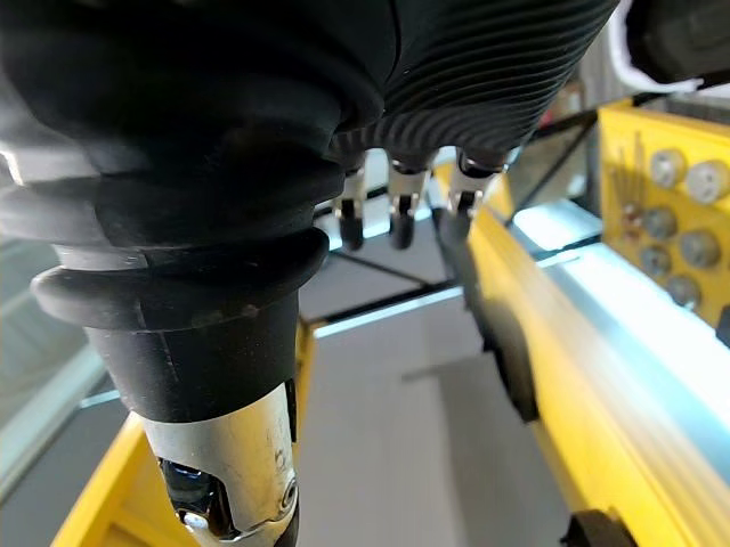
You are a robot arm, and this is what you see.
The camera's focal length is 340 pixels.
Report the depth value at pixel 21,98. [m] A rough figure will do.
0.04 meters

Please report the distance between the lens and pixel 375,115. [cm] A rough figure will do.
7 centimeters

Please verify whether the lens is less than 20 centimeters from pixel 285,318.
yes

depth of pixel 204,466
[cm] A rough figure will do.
9 centimeters

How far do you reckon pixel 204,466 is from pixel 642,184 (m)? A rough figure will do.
1.12 meters

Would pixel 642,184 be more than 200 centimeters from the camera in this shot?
no

